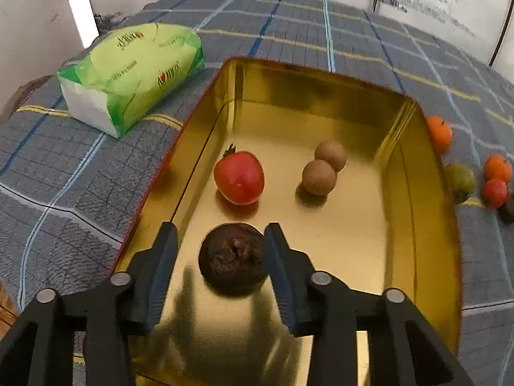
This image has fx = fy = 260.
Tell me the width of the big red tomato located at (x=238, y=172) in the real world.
3.3 centimeters.
